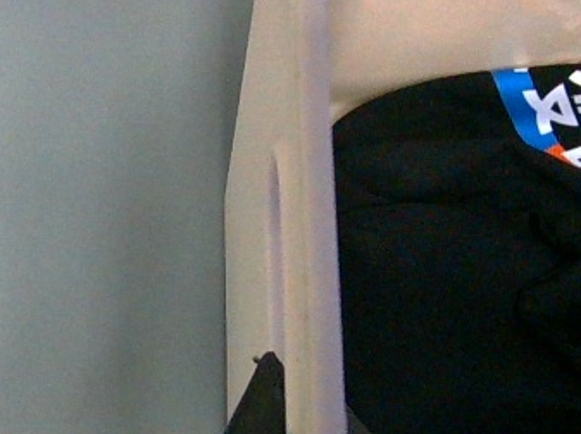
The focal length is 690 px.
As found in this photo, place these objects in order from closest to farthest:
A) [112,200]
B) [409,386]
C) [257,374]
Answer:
[257,374]
[409,386]
[112,200]

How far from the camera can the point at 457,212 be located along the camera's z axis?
9.84 inches

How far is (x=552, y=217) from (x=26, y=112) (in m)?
0.213

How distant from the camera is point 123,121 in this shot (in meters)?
0.292

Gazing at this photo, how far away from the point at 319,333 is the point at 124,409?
213 mm

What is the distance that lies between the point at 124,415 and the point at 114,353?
2.5 centimetres

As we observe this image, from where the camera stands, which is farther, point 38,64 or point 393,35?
point 38,64

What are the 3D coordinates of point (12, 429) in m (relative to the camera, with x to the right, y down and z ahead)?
(-0.108, 0.083, 0.256)

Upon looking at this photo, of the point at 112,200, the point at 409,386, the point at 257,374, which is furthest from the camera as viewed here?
the point at 112,200

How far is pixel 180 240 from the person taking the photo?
0.282 meters

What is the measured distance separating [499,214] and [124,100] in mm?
158

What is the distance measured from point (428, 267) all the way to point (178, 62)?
141 mm

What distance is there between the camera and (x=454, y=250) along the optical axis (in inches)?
9.74

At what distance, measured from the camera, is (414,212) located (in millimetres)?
247

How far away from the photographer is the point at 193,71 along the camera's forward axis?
0.988 feet

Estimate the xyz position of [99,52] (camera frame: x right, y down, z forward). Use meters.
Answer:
(-0.084, -0.072, 0.298)

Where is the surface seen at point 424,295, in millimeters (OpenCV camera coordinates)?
(46, 27, 243)

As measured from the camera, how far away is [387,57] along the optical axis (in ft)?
0.842

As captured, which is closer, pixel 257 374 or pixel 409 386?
pixel 257 374

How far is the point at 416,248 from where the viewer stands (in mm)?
245

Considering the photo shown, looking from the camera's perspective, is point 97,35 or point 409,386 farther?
point 97,35

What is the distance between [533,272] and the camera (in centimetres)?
25.3

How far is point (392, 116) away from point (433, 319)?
3.08 inches
